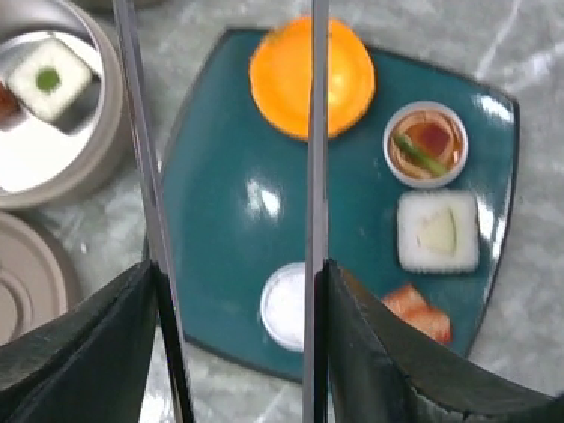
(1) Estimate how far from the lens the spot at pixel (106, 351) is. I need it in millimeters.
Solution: Around 101 mm.
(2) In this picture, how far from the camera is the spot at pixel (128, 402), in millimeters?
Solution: 118 mm or so.
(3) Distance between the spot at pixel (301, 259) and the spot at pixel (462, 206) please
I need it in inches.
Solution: Best guess: 3.5 in.
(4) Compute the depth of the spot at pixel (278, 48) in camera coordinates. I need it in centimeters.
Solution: Roughly 30.8 cm from the viewpoint.
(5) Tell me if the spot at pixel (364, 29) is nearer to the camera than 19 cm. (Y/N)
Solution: N
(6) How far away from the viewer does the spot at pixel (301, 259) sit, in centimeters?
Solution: The camera is 32.3 cm from the spot at pixel (301, 259).
